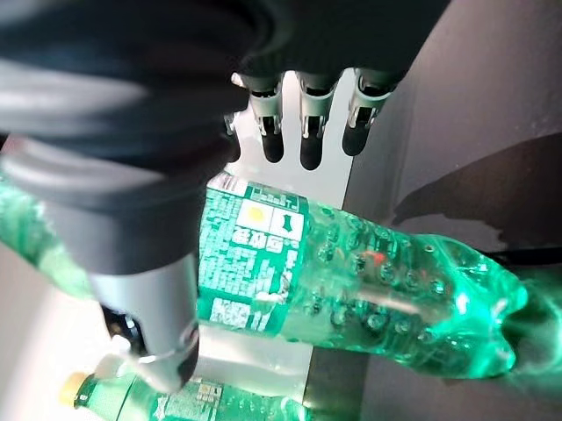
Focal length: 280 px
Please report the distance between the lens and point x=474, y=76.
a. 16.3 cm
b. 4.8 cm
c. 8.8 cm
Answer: a
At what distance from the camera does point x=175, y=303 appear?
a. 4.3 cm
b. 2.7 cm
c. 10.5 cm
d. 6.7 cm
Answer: d
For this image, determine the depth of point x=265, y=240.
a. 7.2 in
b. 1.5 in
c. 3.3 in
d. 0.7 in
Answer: c
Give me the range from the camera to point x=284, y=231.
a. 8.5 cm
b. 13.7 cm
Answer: a
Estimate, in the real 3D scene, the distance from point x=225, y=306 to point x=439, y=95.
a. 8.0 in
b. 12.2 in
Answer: a
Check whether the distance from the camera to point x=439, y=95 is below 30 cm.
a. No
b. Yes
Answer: b
